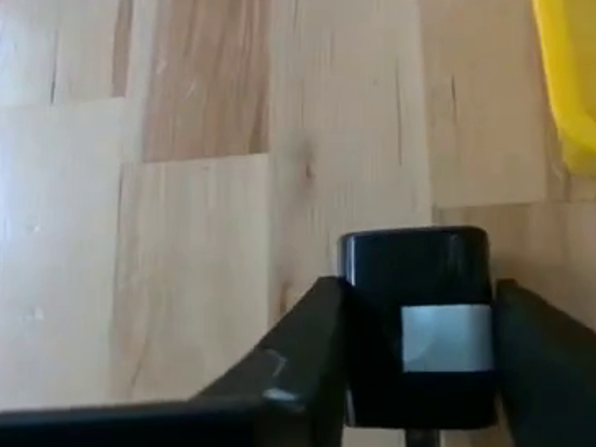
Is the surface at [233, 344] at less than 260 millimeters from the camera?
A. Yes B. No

A.

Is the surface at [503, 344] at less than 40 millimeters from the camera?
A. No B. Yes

A.

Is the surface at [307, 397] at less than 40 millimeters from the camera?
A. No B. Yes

A.

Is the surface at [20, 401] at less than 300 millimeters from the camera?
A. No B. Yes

B.

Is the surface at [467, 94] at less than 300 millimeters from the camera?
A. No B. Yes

B.

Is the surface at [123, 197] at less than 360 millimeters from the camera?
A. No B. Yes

B.

